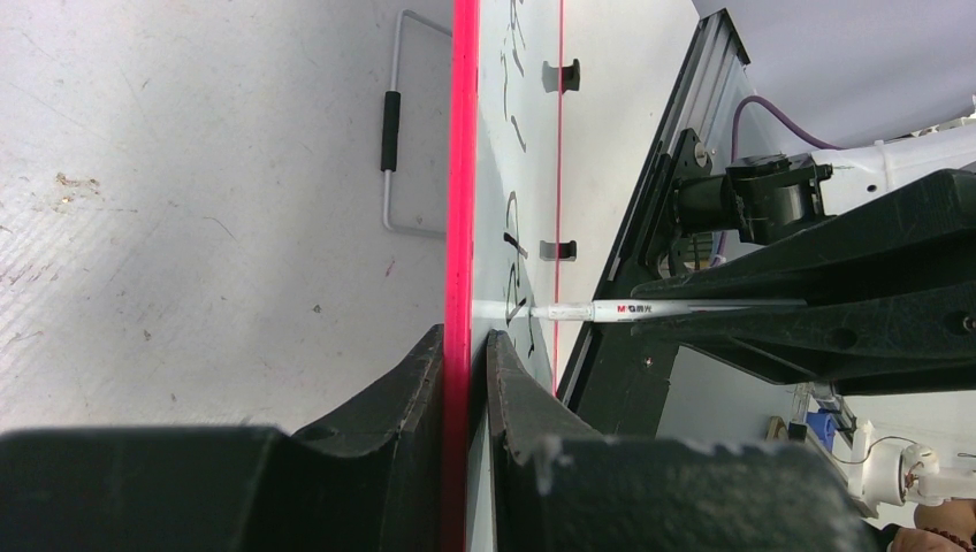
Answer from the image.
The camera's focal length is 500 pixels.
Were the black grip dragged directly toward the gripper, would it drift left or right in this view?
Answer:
Right
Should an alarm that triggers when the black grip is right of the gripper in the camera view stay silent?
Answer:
Yes
